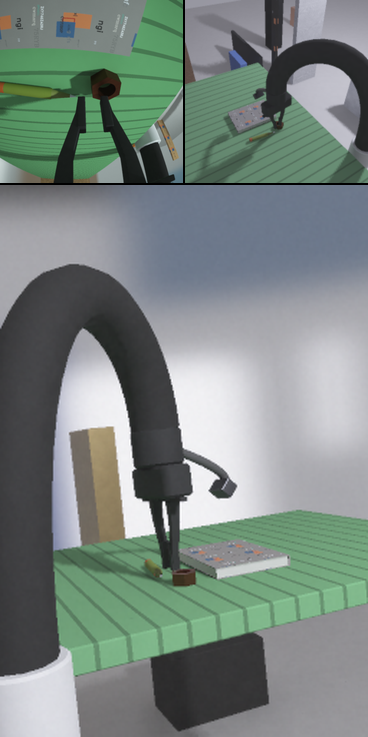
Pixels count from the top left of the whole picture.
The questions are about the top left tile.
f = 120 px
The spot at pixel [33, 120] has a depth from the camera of 182 mm.
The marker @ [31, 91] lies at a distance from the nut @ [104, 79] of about 84 mm.
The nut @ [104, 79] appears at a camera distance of 117 mm.
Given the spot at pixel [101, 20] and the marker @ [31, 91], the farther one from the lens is the marker @ [31, 91].
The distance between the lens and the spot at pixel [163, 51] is 118 mm.
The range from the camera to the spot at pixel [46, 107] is 162 mm.
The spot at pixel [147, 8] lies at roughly 84 mm from the camera.
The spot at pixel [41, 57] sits 109 mm from the camera.
